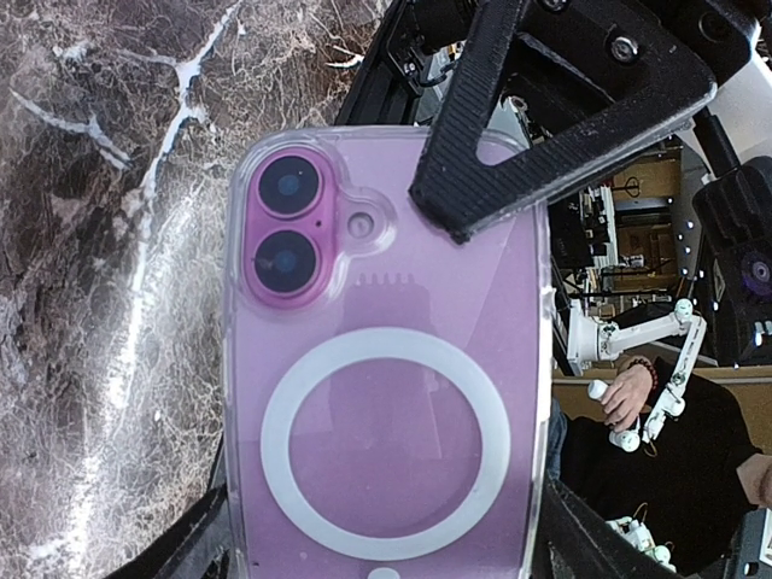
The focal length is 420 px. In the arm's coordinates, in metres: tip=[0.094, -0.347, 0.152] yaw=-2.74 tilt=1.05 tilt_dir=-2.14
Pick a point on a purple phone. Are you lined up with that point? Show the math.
Purple phone: at (387, 362)
Where the gripper would land if lowered straight down: (386, 510)
Error right in the image ≈ -0.009 m
Error up in the image ≈ 0.038 m
Image right, in the arm's axes = (cos(yaw), sin(yaw)) = (cos(-2.74), sin(-2.74)) = (-0.920, -0.391)
Image up, in the arm's axes = (-sin(yaw), cos(yaw)) = (0.391, -0.920)
Move = error right × image right + error up × image up = -0.009 × (-0.920, -0.391) + 0.038 × (0.391, -0.920) = (0.023, -0.031) m
Target = tip + move = (0.094, -0.347) + (0.023, -0.031) = (0.117, -0.378) m
Length of the move = √(0.023² + (-0.031)²) = 0.039 m
Lined up (within 0.02 m)? 0.039 ≥ 0.02, so no
